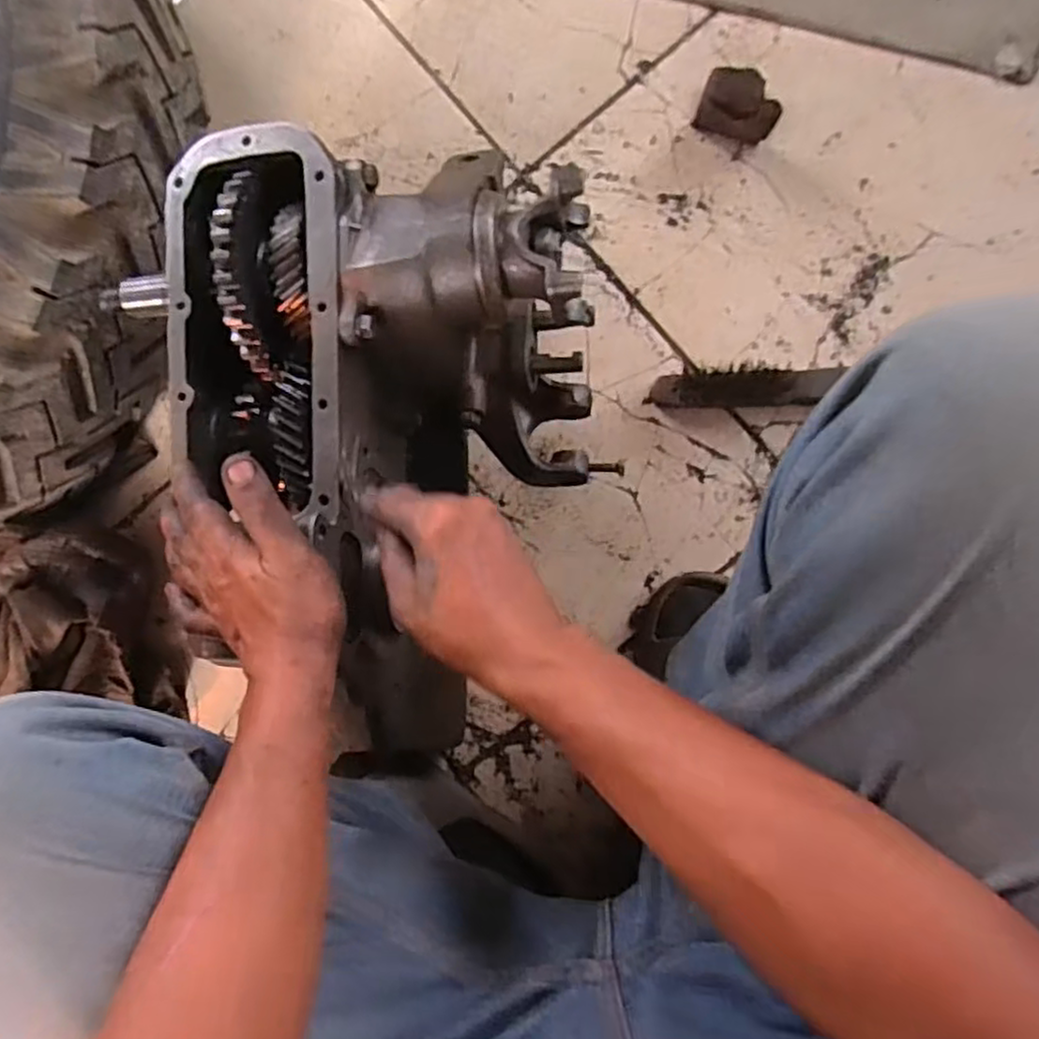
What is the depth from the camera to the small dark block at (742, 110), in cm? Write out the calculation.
Edges: (702, 90), (781, 116)
Real size across the line of sight ≈ 7.3 cm
Size in pixels = √((781 - 702)² + (116 - 90)²) = 83 px
Focal length ≈ 710 px
Distance from the camera = focal length · real size / size in pixels = 710 · 7.3 / 83 = 62.4 cm
